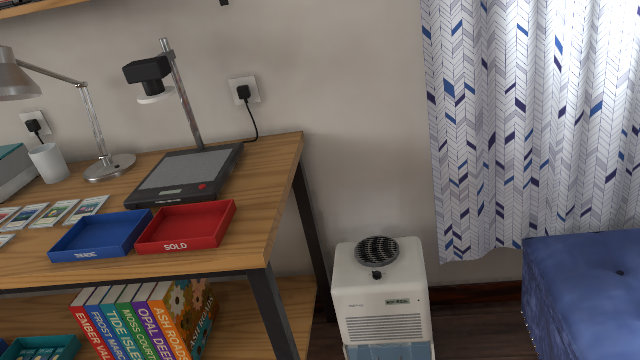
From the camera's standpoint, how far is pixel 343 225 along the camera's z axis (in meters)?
1.612

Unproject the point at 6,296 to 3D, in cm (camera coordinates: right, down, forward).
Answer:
(-139.4, 51.8, 199.1)

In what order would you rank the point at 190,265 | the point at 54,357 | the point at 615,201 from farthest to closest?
the point at 54,357, the point at 615,201, the point at 190,265

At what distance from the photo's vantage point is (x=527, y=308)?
1.398m

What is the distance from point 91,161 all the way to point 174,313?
0.631 m

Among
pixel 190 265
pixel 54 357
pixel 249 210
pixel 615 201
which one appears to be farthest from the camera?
pixel 54 357

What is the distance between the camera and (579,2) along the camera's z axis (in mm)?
1069

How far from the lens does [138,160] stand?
1.485 m

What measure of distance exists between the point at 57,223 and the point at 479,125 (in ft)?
3.908

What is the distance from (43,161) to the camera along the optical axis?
1411 mm

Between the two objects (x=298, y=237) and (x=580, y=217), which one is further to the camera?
(x=298, y=237)

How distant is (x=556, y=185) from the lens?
133.2cm

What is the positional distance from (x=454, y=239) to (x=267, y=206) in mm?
709

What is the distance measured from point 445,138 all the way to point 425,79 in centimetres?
19.6

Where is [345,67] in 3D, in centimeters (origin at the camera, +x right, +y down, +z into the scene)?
(7.5, -33.3, 132.4)

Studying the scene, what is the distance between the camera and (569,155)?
49.64 inches

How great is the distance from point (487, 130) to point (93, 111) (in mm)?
1197

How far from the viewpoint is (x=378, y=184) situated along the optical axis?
151.2cm

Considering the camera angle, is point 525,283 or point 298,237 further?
point 298,237

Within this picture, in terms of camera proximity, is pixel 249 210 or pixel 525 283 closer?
pixel 249 210

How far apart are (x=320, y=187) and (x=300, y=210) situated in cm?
10.6

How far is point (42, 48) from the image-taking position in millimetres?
1389

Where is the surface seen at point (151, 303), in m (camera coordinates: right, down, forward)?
(-0.486, 0.356, 1.290)
